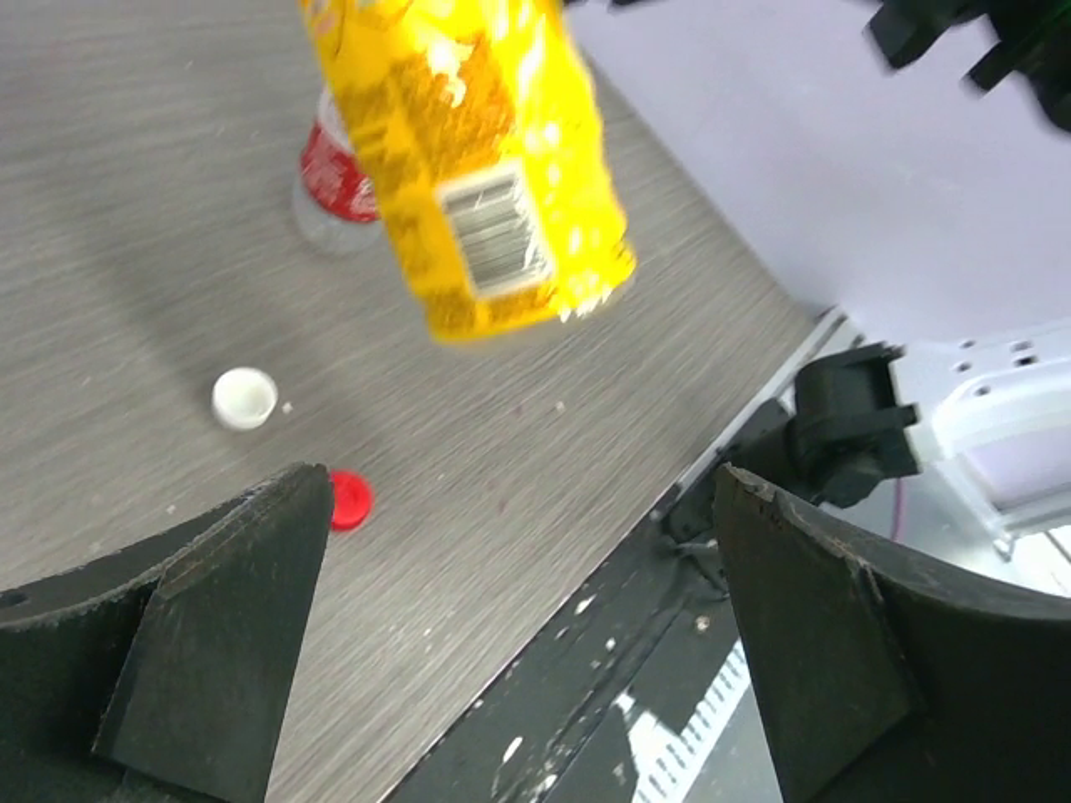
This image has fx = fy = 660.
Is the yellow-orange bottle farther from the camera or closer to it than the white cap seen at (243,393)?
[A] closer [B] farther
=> [A] closer
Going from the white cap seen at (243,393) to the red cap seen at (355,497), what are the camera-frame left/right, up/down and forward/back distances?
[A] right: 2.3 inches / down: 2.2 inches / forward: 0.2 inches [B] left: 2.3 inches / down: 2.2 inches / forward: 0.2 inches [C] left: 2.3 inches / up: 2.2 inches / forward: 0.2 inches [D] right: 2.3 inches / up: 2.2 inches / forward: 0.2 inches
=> [A] right: 2.3 inches / down: 2.2 inches / forward: 0.2 inches
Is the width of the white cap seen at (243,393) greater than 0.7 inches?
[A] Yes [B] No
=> [A] Yes
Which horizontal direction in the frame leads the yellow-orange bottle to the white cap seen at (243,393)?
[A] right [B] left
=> [B] left
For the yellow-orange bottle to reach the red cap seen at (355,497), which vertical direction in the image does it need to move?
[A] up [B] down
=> [B] down
